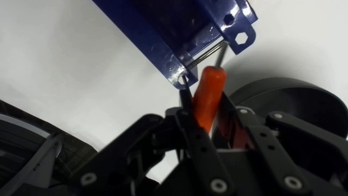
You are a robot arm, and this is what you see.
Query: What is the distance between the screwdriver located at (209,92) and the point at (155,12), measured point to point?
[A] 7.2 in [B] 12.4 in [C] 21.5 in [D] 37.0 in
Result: [A]
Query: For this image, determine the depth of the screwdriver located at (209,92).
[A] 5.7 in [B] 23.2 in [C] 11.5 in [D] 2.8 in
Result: [A]
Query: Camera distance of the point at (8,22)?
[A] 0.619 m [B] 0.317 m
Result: [B]
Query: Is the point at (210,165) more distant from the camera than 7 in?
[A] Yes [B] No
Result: [B]
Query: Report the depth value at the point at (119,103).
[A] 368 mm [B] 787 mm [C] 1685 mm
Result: [A]
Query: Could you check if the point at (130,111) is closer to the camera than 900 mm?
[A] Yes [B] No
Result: [A]
